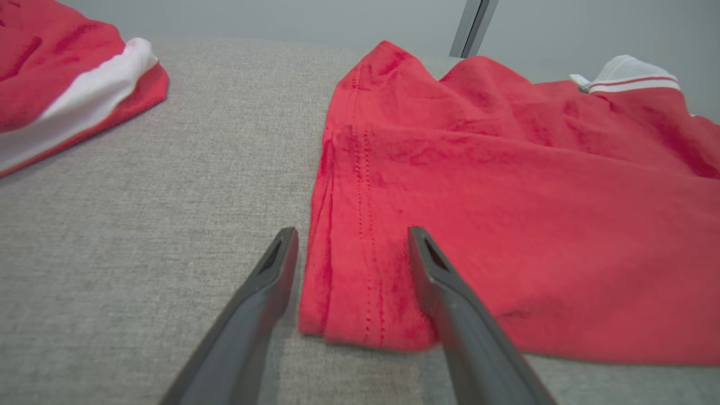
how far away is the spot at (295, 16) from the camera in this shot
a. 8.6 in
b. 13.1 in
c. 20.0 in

c

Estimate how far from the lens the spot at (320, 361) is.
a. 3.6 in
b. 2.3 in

a

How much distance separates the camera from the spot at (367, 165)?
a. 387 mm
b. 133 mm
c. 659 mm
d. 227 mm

b

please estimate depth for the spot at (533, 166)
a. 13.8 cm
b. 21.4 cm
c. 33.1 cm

a

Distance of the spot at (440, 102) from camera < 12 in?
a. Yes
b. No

a

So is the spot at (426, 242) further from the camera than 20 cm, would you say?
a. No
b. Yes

a

